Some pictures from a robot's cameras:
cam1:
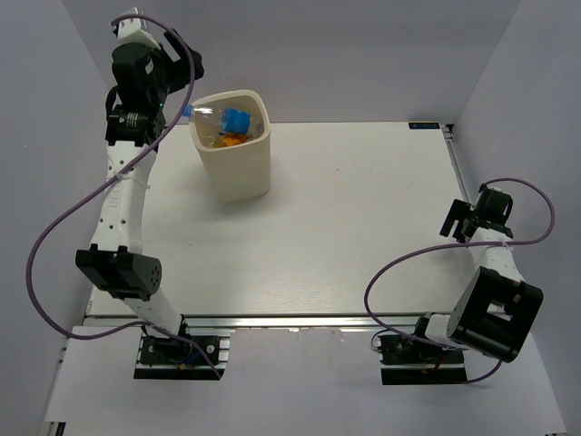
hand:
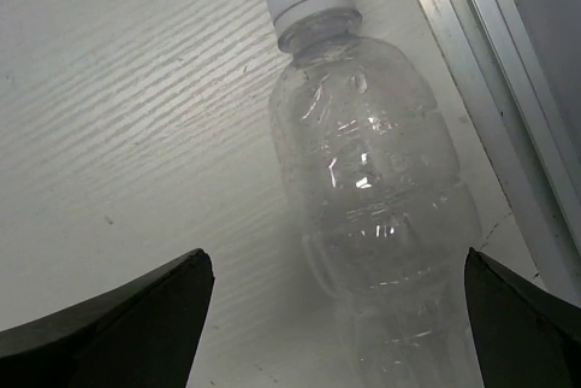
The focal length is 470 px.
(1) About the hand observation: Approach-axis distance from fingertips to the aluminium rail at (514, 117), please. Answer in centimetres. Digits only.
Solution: 8.4
